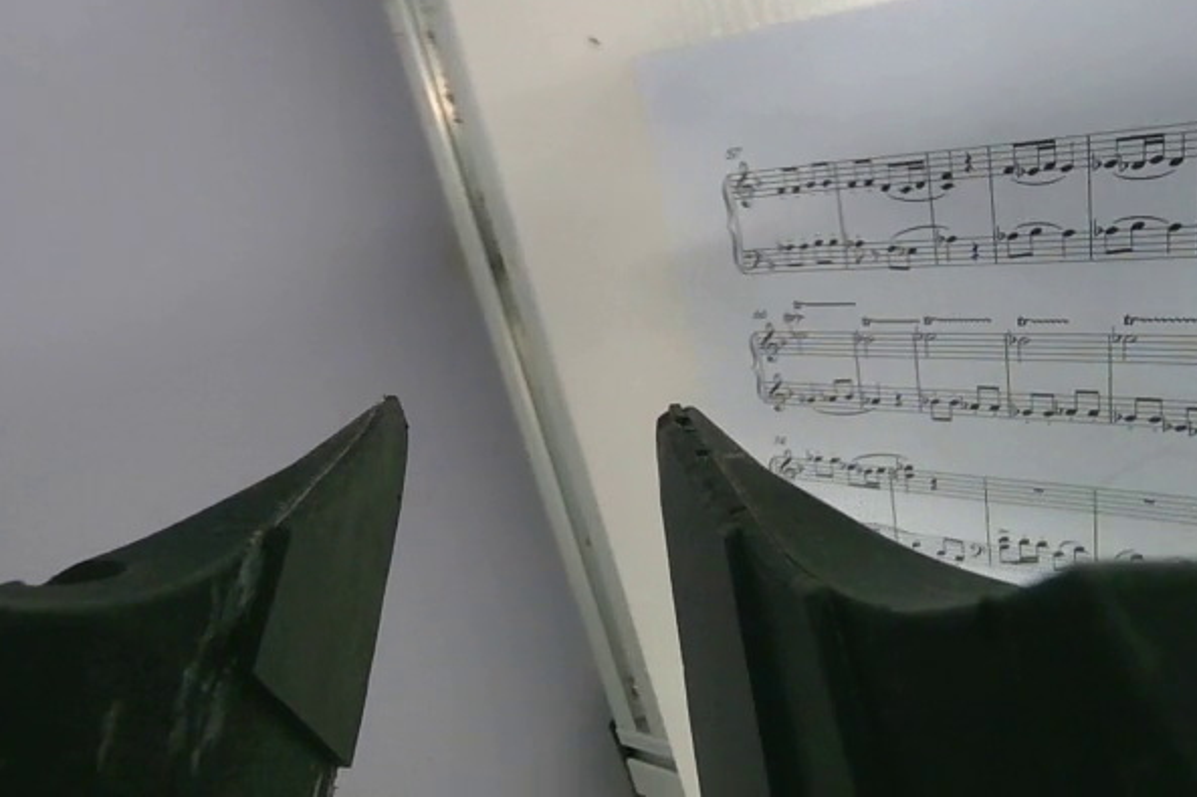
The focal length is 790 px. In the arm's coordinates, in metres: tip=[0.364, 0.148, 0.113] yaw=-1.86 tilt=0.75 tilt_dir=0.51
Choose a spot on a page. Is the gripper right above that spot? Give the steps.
Page: at (939, 200)
Going straight down, the gripper lands at: (738, 280)
Gap right in the picture ≈ 0.050 m
Gap up in the picture ≈ 0.029 m
Picture right, in the arm's axes = (cos(yaw), sin(yaw)) = (cos(-1.86), sin(-1.86)) = (-0.285, -0.958)
Picture up, in the arm's axes = (-sin(yaw), cos(yaw)) = (0.958, -0.285)
Move = gap right × picture right + gap up × picture up = 0.050 × (-0.285, -0.958) + 0.029 × (0.958, -0.285) = (0.014, -0.056) m
Target = tip + move = (0.364, 0.148) + (0.014, -0.056) = (0.378, 0.092) m
Distance to move = √(0.014² + (-0.056)²) = 0.058 m
Lined up (within 0.02 m)? 0.058 ≥ 0.02, so no
